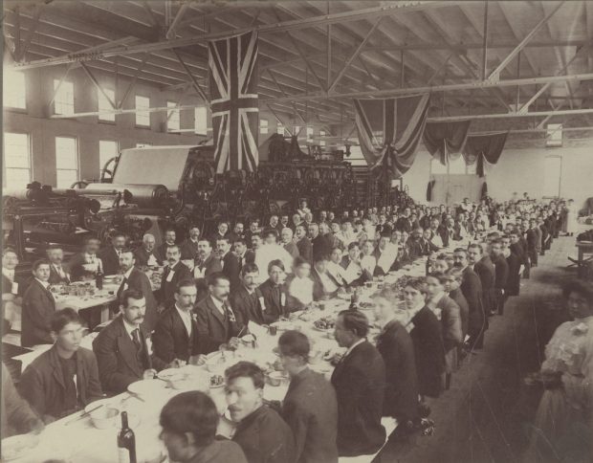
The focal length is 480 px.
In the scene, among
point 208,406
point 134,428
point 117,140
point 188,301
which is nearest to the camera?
point 208,406

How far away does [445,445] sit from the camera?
3.96 metres

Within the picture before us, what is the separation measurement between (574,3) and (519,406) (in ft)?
13.8

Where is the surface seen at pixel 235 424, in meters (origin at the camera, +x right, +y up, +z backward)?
(-0.34, -1.08, -2.68)

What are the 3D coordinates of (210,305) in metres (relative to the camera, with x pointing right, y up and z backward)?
(-0.78, -0.67, -4.34)

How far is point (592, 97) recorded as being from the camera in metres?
10.6

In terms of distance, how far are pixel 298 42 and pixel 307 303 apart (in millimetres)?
6350

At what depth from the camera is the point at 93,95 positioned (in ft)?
33.2

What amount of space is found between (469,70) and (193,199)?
22.6 feet

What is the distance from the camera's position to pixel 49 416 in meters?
2.92

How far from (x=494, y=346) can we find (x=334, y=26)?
6107mm

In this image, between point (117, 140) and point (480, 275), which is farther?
point (117, 140)

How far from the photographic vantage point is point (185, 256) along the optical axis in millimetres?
7488

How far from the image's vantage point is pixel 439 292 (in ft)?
14.7

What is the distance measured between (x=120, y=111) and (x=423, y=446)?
7.72 metres

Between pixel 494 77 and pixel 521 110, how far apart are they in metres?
3.36

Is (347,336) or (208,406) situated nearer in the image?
(208,406)

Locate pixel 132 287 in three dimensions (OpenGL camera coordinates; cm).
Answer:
(-173, -59, -504)

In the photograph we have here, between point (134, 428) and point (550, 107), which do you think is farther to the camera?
point (550, 107)

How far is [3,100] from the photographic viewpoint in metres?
2.27

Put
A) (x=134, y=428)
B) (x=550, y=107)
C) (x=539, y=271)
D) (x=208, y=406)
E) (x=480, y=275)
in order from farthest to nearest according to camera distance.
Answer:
(x=550, y=107) → (x=539, y=271) → (x=480, y=275) → (x=134, y=428) → (x=208, y=406)

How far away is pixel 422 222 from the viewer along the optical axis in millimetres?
13070

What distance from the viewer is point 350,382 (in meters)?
2.91
